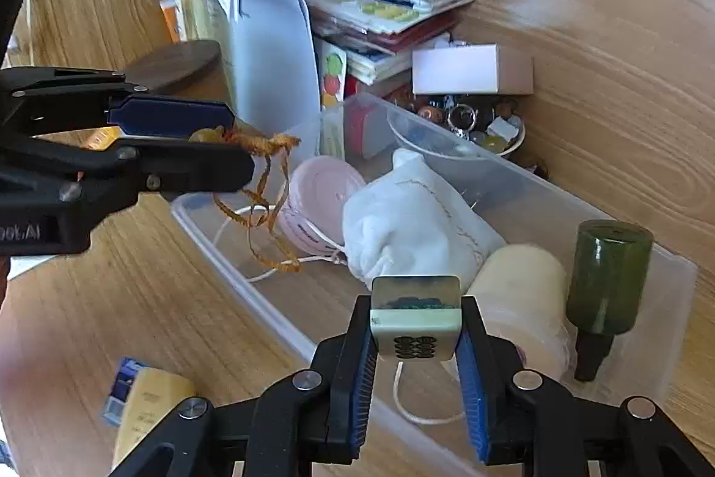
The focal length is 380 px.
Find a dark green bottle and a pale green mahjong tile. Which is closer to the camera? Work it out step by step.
Dark green bottle: pixel (608, 287), depth ≈ 16.4 cm
Pale green mahjong tile: pixel (415, 318), depth ≈ 9.5 cm
Depths: 9.5 < 16.4
Answer: pale green mahjong tile
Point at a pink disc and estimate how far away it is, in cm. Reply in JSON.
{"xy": [321, 202], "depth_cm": 21.9}
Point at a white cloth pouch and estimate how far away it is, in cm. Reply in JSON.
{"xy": [412, 226], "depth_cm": 20.0}
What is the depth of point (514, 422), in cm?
6.7
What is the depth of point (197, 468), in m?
0.048
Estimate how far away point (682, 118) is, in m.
0.222
